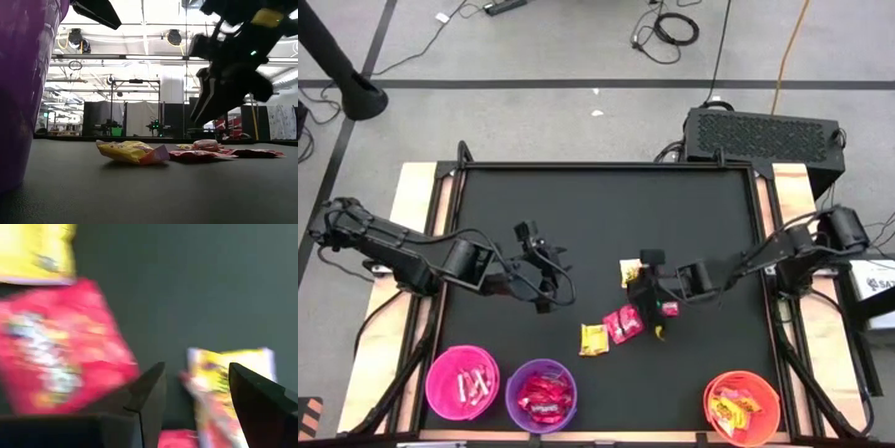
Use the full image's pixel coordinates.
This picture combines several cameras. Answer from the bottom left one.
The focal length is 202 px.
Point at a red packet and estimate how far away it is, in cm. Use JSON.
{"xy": [52, 354], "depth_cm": 13.4}
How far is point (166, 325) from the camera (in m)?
0.166
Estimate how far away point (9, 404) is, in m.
0.125
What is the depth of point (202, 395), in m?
0.156
